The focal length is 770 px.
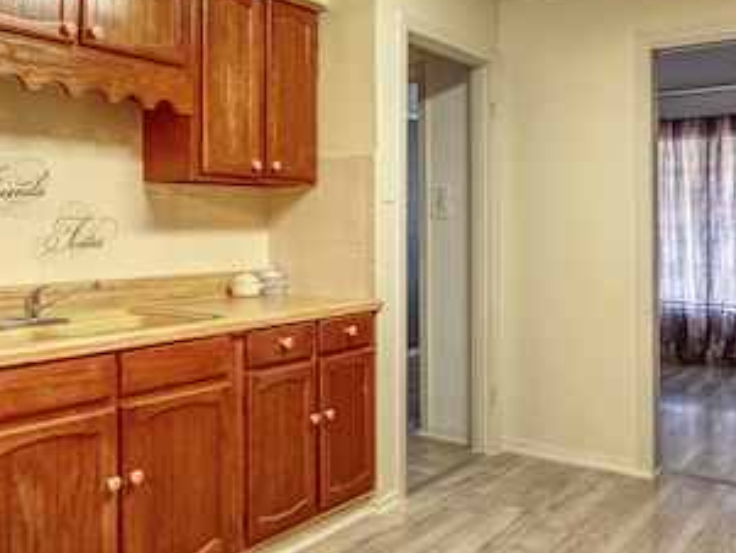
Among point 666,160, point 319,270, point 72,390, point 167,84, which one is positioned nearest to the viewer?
point 72,390

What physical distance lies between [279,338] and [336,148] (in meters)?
0.95

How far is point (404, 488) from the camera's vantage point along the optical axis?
11.5ft

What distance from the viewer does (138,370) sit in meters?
2.29

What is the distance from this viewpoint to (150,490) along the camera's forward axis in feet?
7.75

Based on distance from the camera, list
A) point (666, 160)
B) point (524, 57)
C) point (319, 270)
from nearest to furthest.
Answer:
point (319, 270)
point (524, 57)
point (666, 160)

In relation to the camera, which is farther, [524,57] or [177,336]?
[524,57]

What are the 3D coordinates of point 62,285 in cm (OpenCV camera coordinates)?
(-106, 2, 269)

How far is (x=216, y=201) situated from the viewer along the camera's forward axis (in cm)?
327

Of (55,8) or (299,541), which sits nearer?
(55,8)

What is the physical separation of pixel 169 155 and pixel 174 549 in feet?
4.45

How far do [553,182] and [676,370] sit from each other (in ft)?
9.68

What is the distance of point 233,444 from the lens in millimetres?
2651

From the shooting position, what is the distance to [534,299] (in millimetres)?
4046

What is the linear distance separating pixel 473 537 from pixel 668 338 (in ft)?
13.3

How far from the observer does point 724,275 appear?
20.6ft

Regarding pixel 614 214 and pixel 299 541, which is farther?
pixel 614 214

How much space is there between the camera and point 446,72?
426 cm

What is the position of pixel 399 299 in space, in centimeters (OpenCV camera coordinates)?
(14, 9, 338)

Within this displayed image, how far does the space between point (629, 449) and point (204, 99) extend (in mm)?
2581

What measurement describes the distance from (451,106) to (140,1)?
2086mm

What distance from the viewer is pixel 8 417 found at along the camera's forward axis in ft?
6.57

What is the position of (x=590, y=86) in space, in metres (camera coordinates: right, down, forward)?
(1.12, -0.96, 3.80)
